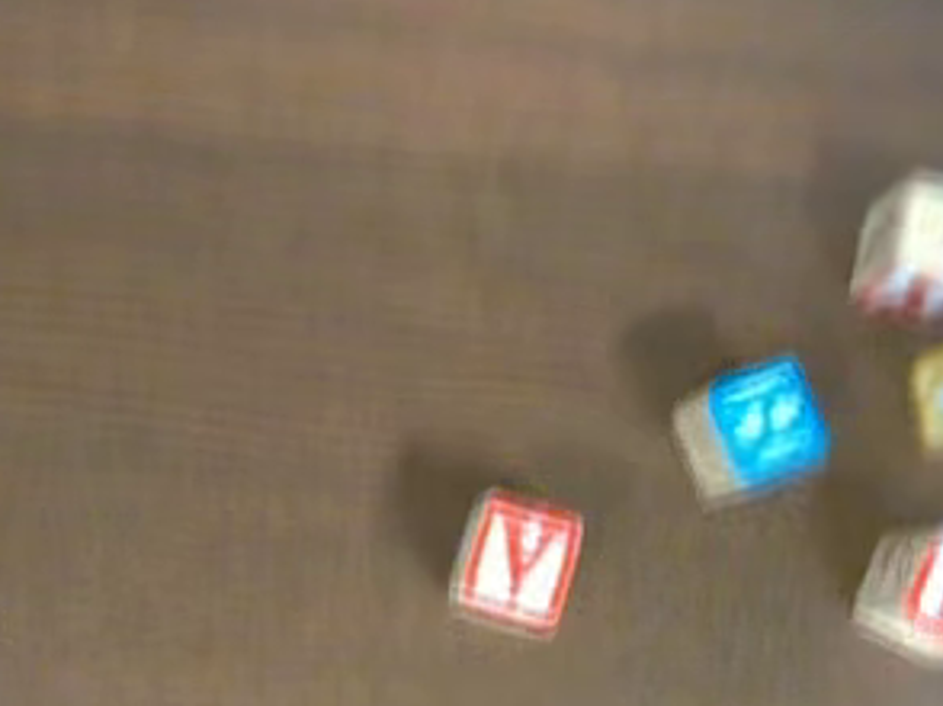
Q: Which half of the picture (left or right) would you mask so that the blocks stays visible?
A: left
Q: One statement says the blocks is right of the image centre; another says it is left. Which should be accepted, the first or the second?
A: the first
